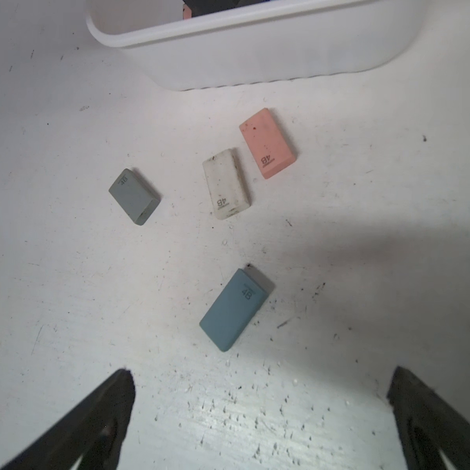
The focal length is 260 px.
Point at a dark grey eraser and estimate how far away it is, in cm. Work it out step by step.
Position in the image: (137, 198)
Endpoints: (121, 207), (147, 184)
Size in pixels = √((147 - 121)² + (207 - 184)²) = 35 px
Physical size ≈ 2.8 cm
Depth = focal length × physical size / size in pixels = 260 × 2.8 / 35 = 20.8 cm
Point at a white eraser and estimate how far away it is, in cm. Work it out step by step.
Position in the image: (228, 194)
Endpoints: (215, 155), (233, 214)
Size in pixels = √((233 - 215)² + (214 - 155)²) = 62 px
Physical size ≈ 4.6 cm
Depth = focal length × physical size / size in pixels = 260 × 4.6 / 62 = 19.3 cm
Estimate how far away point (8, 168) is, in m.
0.301
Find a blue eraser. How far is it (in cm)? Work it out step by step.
Position in the image: (236, 306)
Endpoints: (211, 339), (254, 281)
Size in pixels = √((254 - 211)² + (339 - 281)²) = 72 px
Physical size ≈ 4.5 cm
Depth = focal length × physical size / size in pixels = 260 × 4.5 / 72 = 16.2 cm
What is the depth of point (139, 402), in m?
0.187
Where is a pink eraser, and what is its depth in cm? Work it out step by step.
Position in the image: (272, 155)
Endpoints: (251, 151), (281, 134)
Size in pixels = √((281 - 251)² + (151 - 134)²) = 34 px
Physical size ≈ 2.4 cm
Depth = focal length × physical size / size in pixels = 260 × 2.4 / 34 = 18.4 cm
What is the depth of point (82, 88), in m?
0.287
